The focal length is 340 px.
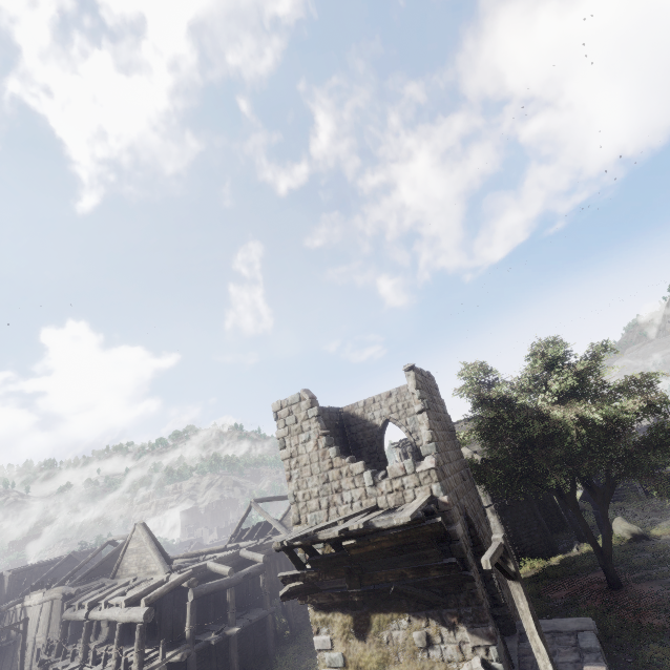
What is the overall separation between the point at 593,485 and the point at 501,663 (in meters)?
10.0

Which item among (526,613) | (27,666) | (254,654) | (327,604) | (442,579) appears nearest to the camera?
(526,613)

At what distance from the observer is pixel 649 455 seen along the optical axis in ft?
46.6

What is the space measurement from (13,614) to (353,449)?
39.6 m

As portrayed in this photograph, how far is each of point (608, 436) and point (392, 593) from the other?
11.5 m

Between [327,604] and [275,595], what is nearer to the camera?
[327,604]

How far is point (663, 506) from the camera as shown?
25.0m

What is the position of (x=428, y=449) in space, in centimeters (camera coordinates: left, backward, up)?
(-334, -1187, -422)

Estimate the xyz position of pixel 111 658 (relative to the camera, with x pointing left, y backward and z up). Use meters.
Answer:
(11.58, -17.23, -17.02)

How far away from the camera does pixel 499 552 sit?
797 centimetres

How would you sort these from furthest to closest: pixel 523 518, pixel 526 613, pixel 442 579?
1. pixel 523 518
2. pixel 442 579
3. pixel 526 613

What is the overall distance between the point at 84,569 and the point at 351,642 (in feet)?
144

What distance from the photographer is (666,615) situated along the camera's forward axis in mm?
11589

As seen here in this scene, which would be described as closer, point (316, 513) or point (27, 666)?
point (316, 513)

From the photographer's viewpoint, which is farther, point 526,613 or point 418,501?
point 418,501

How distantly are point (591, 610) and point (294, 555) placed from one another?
12.3m

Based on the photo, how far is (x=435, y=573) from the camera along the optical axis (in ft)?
31.6

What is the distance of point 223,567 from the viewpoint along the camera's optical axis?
19350 millimetres

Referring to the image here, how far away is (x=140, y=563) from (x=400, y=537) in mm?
20631

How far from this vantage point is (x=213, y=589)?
17.9 m

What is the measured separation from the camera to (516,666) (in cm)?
954

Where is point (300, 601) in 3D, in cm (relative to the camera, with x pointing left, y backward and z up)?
(119, -1162, -944)

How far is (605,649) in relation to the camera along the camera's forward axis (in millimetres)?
10926
